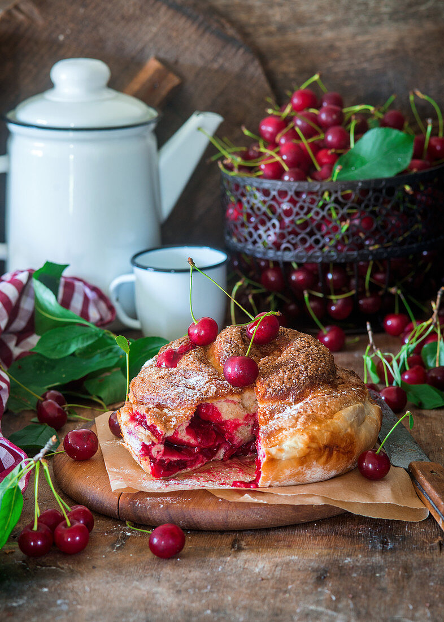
Of the pair the brown parchment paper and the enamel pot lid, the one farther out is the enamel pot lid.
Between the white enamel mug and the cherry yeast cake, the one lying at greater depth is the white enamel mug.
The white enamel mug is approximately 7.7 cm in width.
The true length of the cherry yeast cake, not its pixel size, is 16.7 cm.
A ruler laid along the enamel pot lid would read about 12.9 cm.
